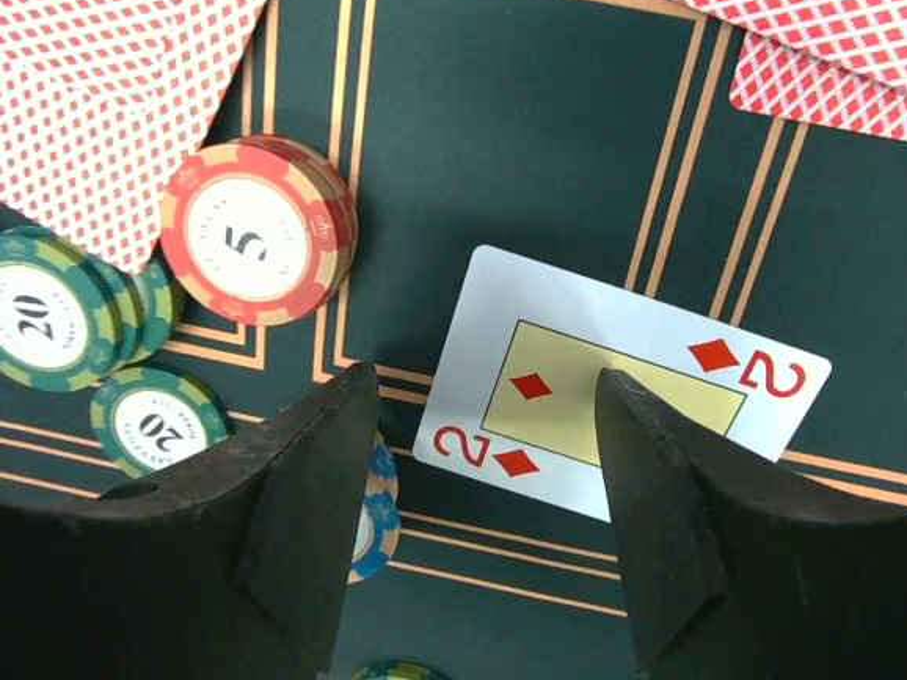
### Suppose I rotate this shot 90° clockwise to make it portrait. Will the playing card seen at <535, 330> sit higher or lower in the frame than the red-backed card seen at <127, 21>?
Lower

### When laying out callouts, which side of the red-backed card seen at <127, 21>, left or right, is farther from the gripper?
Left

